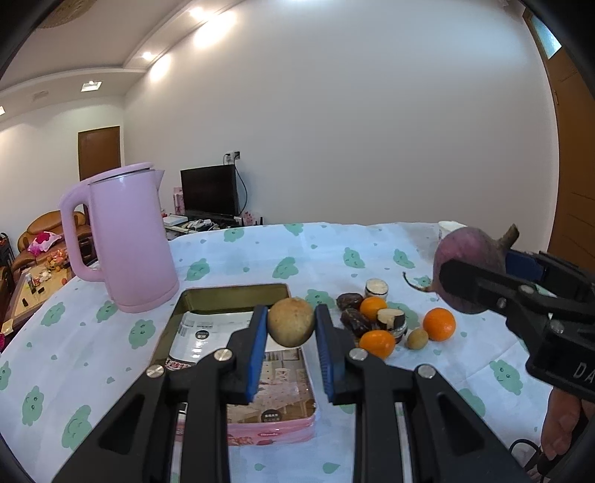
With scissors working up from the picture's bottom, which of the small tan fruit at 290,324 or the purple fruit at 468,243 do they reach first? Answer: the small tan fruit
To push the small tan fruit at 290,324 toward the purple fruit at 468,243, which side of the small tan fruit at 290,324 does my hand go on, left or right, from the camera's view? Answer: left
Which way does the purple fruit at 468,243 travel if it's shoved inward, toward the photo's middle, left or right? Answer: left
